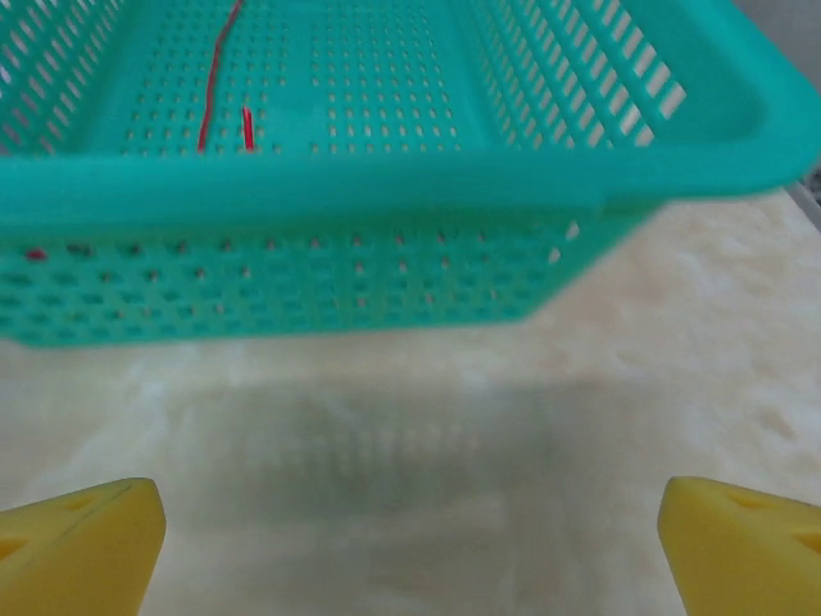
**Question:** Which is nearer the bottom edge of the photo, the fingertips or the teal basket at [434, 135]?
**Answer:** the fingertips

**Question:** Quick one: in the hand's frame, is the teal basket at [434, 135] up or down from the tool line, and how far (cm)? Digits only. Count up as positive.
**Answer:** 4.2

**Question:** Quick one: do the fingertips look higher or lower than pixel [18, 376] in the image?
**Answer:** lower

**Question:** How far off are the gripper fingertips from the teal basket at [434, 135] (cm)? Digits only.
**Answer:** 21.2

